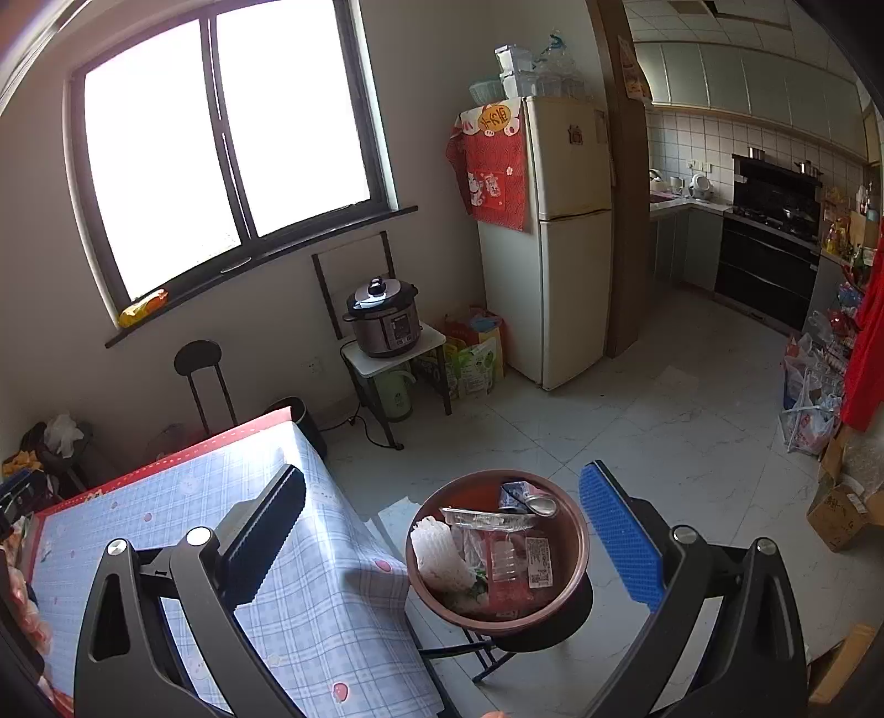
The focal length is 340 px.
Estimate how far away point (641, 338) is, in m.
1.93
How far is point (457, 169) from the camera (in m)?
1.43
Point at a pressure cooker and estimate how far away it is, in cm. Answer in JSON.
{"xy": [382, 312], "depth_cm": 124.5}
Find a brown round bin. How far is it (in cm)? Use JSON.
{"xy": [477, 492], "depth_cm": 52.6}
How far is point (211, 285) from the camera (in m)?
1.15
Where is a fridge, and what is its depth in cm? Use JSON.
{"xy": [547, 275], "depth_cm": 131.8}
